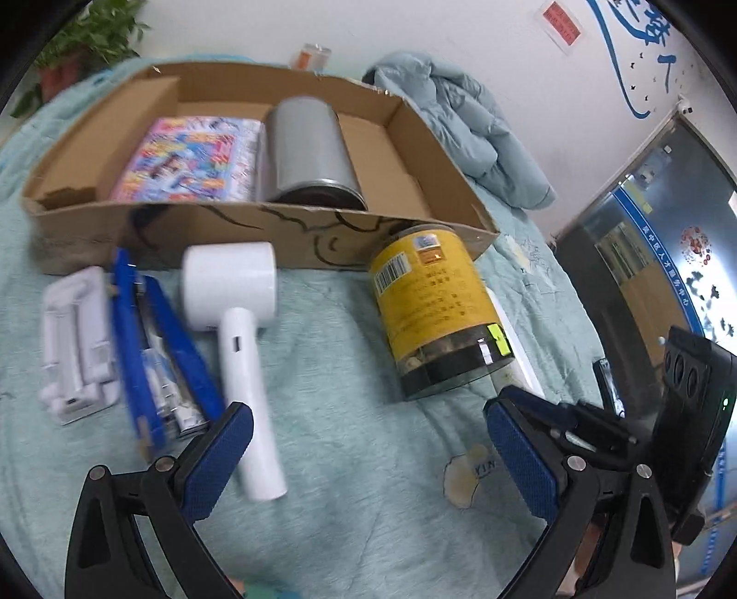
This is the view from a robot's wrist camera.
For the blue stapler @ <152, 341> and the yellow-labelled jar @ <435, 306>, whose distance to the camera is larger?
the yellow-labelled jar
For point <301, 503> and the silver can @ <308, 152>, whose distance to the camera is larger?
the silver can @ <308, 152>
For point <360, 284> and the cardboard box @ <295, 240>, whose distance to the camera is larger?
point <360, 284>
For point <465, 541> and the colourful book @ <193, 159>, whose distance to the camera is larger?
the colourful book @ <193, 159>
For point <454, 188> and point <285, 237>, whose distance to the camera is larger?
point <454, 188>
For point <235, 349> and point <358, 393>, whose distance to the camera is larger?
point <358, 393>
